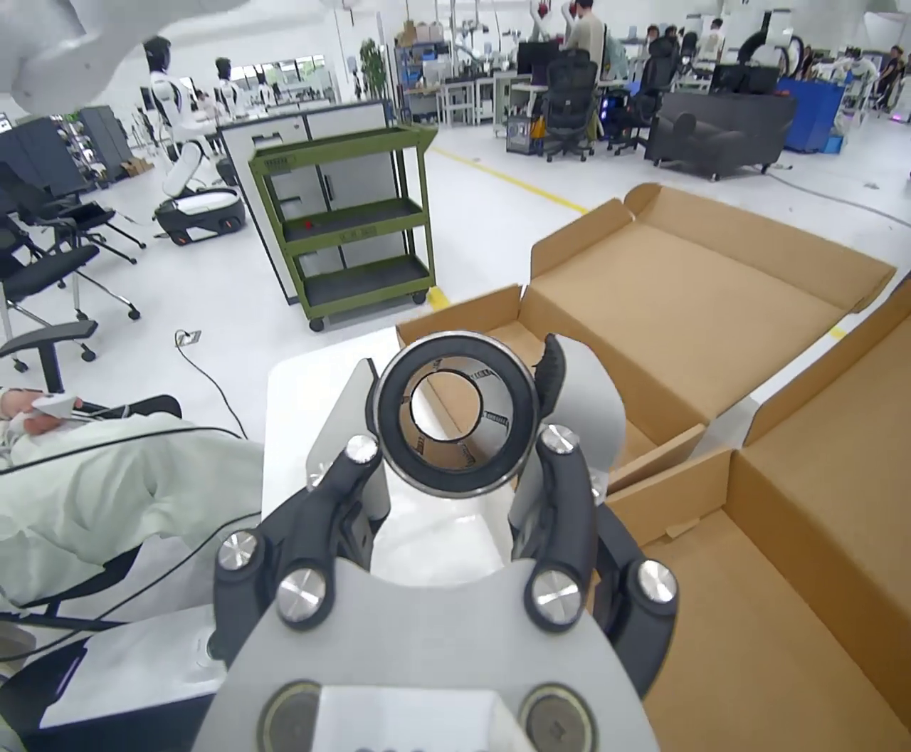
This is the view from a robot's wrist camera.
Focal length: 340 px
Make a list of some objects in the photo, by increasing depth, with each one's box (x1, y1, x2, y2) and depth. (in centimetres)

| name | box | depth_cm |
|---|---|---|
| open cardboard box | [399, 184, 895, 493] | 39.3 |
| green utility cart | [249, 125, 436, 332] | 167.1 |
| black sofa | [646, 92, 796, 180] | 230.3 |
| humanoid robot | [144, 36, 246, 246] | 246.7 |
| black office chair | [679, 31, 699, 75] | 270.9 |
| black office chair | [609, 38, 680, 155] | 288.1 |
| black office chair | [542, 50, 598, 162] | 298.5 |
| black computer monitor | [517, 40, 560, 84] | 307.2 |
| humanoid robot | [215, 58, 247, 120] | 376.2 |
| green potted plant | [360, 38, 386, 98] | 413.1 |
| humanoid robot | [256, 72, 276, 108] | 422.1 |

